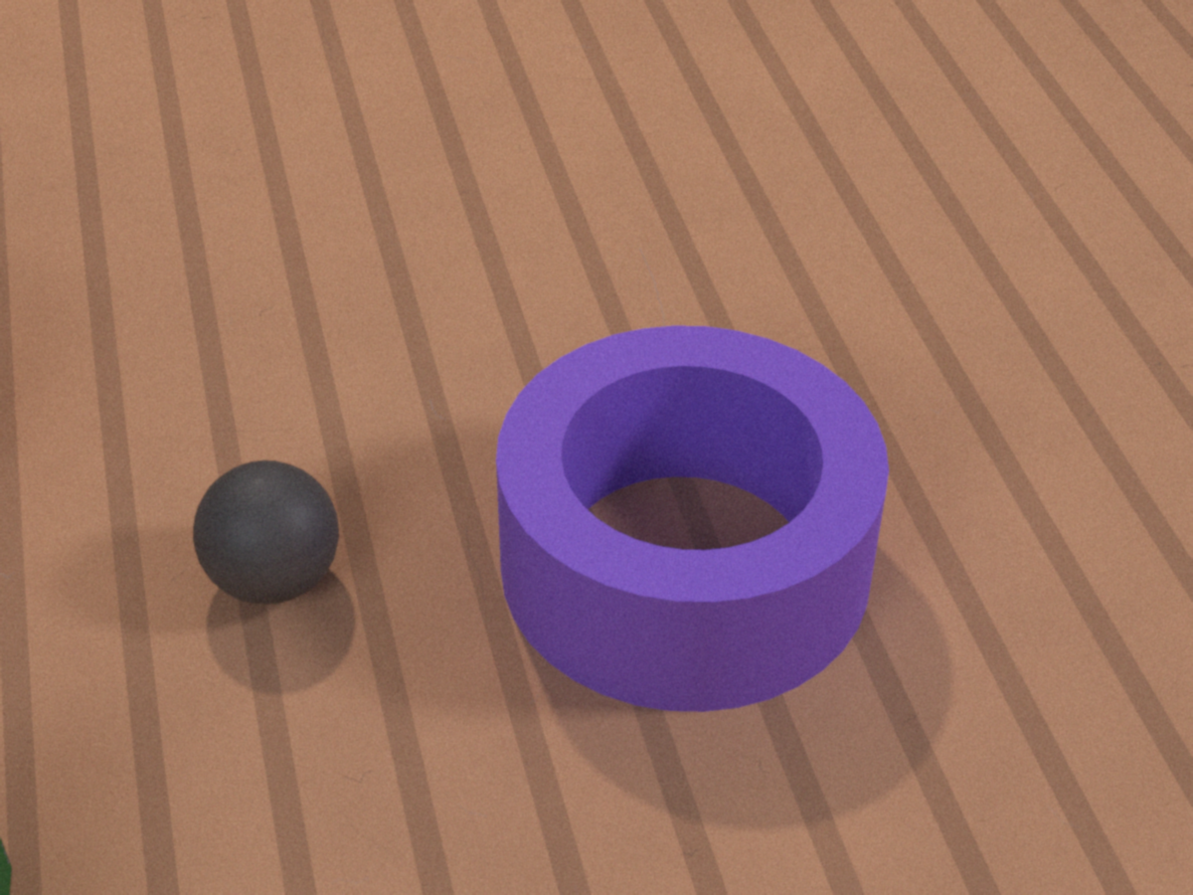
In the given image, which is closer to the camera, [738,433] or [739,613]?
[739,613]

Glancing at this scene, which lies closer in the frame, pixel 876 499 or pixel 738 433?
pixel 876 499

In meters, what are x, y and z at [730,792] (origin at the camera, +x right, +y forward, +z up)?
(0.037, 0.519, -0.095)

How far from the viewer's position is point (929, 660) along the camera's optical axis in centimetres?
55.2

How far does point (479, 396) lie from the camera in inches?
24.89

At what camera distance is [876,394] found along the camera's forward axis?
24.98 inches

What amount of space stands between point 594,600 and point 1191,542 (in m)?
0.200

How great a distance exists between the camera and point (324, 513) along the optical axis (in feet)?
1.801

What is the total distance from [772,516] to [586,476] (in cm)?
6.1

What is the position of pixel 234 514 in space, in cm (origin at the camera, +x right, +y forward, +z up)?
(-10.4, 53.8, -1.9)

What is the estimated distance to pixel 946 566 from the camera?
57.9cm

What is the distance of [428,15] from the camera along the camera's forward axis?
0.802 metres

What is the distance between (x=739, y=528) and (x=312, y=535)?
0.443ft

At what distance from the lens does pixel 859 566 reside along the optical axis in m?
0.532

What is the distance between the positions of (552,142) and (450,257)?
3.16 inches

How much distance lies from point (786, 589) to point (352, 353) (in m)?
0.206

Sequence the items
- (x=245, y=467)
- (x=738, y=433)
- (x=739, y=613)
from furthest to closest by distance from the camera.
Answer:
(x=738, y=433) → (x=245, y=467) → (x=739, y=613)

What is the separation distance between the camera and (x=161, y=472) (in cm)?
60.5

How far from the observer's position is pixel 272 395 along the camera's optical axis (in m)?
0.632

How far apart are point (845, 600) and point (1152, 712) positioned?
9.5 centimetres

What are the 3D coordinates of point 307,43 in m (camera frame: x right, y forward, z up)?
(-0.121, 0.786, 0.169)

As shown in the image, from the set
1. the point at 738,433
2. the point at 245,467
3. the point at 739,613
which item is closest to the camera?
the point at 739,613

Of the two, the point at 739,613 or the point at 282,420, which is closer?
the point at 739,613
